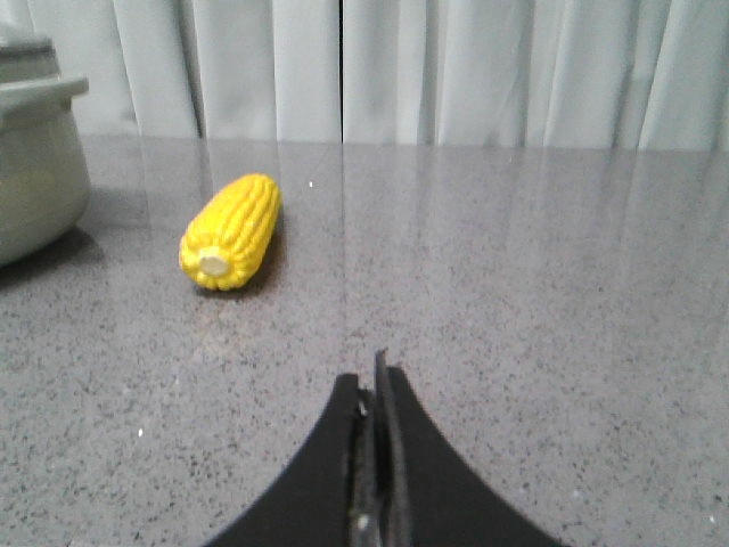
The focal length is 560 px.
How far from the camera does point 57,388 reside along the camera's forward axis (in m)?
0.271

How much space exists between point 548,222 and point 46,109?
0.384m

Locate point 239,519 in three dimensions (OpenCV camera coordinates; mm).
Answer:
(-14, 31, 67)

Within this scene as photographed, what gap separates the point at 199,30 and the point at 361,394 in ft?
2.370

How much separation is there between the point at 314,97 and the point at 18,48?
1.393ft

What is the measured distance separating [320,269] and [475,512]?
330 mm

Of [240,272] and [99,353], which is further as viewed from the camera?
[240,272]

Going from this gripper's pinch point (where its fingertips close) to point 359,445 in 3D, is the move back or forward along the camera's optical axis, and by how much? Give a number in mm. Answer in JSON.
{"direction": "back", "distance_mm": 29}

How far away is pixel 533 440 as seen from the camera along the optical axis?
9.46 inches

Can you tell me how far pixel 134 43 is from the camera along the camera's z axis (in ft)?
2.384

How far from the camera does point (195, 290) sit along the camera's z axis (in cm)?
36.5

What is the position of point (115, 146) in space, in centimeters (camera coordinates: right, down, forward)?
(-31.3, -14.5, 72.0)

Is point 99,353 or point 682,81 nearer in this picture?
point 99,353

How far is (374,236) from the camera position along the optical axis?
45.2 cm

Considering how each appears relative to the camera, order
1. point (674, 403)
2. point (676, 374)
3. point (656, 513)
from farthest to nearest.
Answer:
point (676, 374), point (674, 403), point (656, 513)

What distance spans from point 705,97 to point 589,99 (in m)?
0.140

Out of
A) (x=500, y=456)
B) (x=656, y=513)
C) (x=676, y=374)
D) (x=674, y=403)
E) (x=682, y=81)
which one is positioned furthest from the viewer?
(x=682, y=81)

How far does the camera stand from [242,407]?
10.18 inches

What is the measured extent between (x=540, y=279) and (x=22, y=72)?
14.15 inches

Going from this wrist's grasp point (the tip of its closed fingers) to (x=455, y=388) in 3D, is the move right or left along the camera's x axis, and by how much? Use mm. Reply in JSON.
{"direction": "right", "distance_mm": 42}

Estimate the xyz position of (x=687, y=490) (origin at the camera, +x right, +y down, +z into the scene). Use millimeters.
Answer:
(125, 88, 216)

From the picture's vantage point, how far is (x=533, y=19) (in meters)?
0.683

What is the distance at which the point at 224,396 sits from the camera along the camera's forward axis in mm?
266

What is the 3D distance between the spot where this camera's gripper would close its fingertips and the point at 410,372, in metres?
0.171

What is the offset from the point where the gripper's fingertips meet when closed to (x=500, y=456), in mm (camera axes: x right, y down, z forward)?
(54, 49, 115)

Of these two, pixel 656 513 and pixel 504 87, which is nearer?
pixel 656 513

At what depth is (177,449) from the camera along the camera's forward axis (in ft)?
0.768
